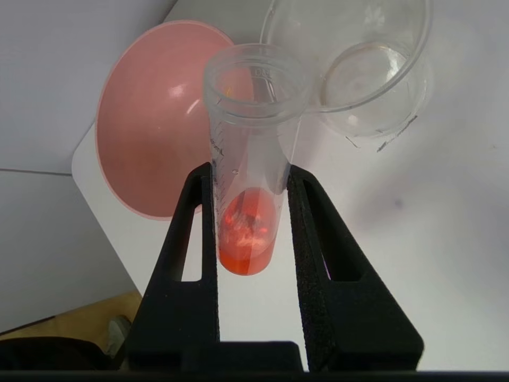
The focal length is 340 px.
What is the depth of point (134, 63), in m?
0.29
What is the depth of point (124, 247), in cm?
37.7
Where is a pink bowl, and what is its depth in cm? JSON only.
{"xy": [153, 117], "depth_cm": 31.9}
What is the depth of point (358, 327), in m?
0.07
